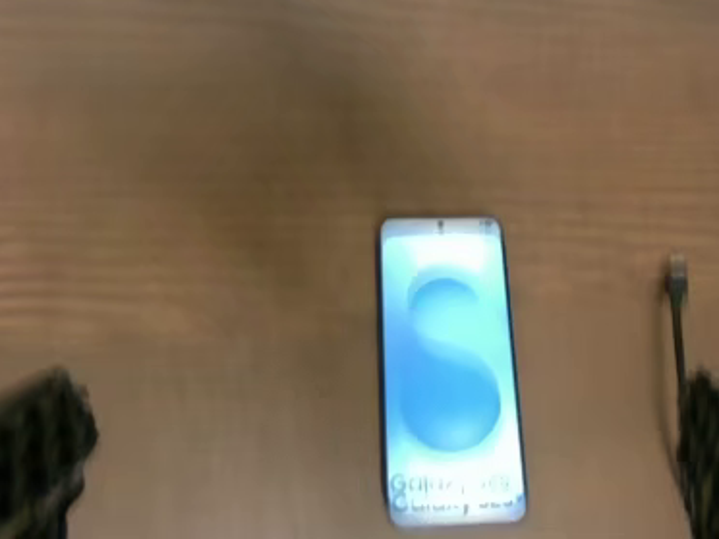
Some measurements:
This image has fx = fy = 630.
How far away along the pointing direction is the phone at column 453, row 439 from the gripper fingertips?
approx. 17.2 cm
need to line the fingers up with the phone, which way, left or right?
right
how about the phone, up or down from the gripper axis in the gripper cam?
down
